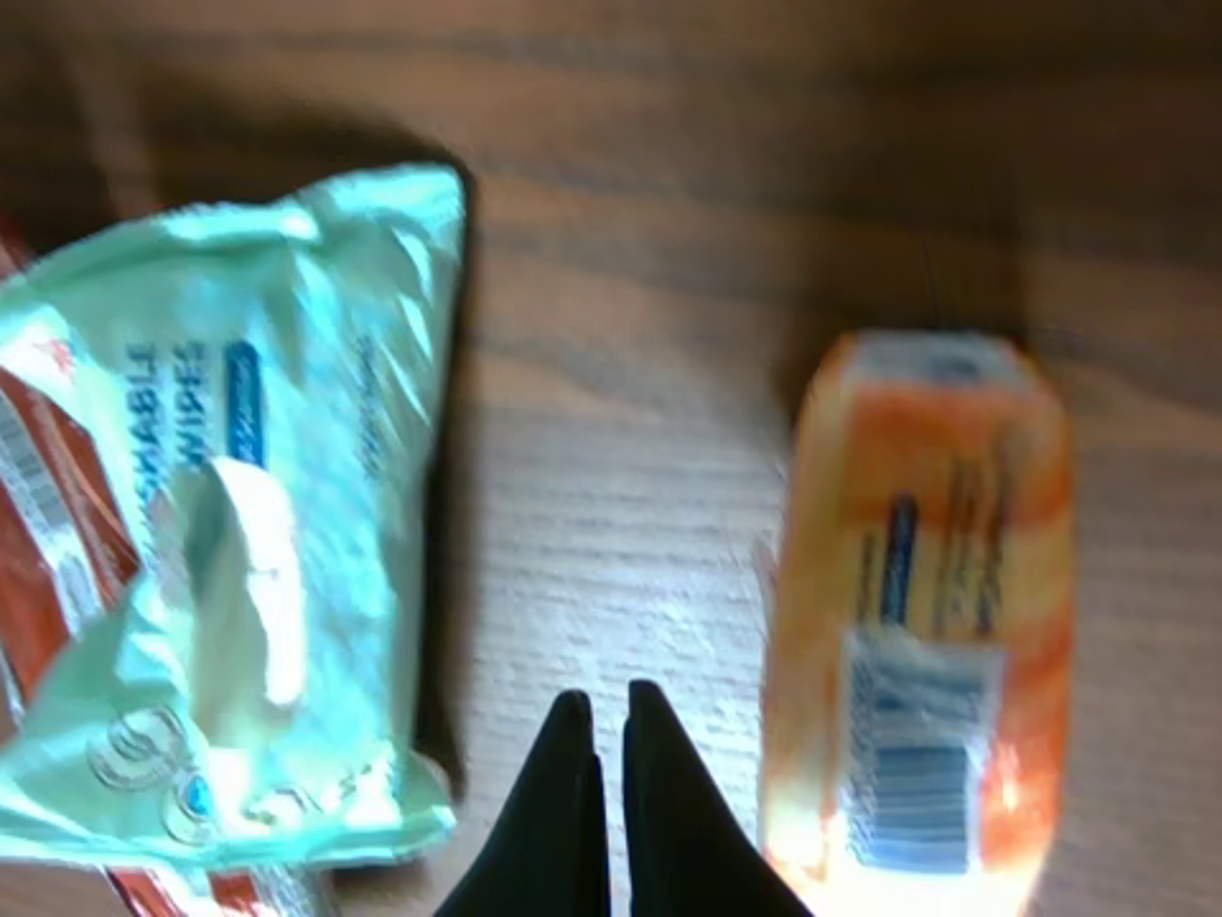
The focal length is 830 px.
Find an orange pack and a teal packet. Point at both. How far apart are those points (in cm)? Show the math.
Orange pack: at (920, 620), depth ≈ 8.8 cm
Teal packet: at (230, 329), depth ≈ 11.9 cm
Offset across the image ≈ 9.4 cm
Depth offset = 11.9 − 8.8 = 3.1 cm
Total distance = √(offset across the image² + depth offset²) = √(9.4² + 3.1²) = 9.9 cm
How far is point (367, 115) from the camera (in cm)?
14.2
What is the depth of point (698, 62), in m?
0.125
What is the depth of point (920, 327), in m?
0.125
